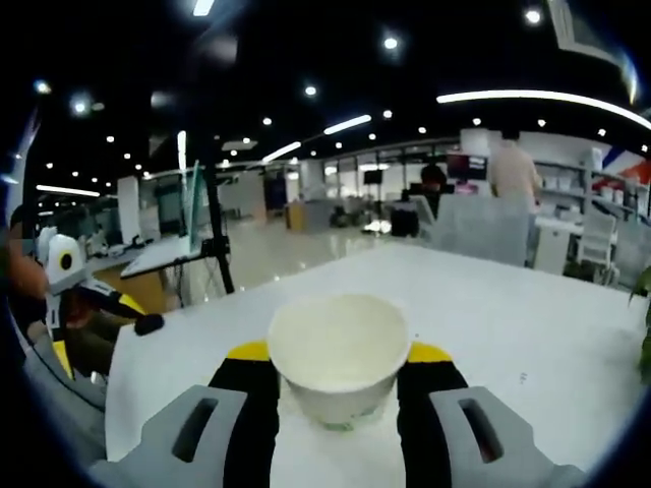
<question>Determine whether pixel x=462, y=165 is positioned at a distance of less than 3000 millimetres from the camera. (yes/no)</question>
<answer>Yes.</answer>
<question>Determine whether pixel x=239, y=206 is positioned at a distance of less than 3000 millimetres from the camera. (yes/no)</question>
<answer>No.</answer>
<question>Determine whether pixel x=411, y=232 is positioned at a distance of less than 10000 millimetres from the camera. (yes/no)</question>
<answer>Yes.</answer>
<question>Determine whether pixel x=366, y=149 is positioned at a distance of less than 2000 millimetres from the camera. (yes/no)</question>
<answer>No.</answer>
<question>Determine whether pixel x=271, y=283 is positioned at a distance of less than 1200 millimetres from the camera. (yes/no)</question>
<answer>Yes.</answer>
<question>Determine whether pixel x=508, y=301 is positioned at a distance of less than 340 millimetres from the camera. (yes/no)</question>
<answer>No.</answer>
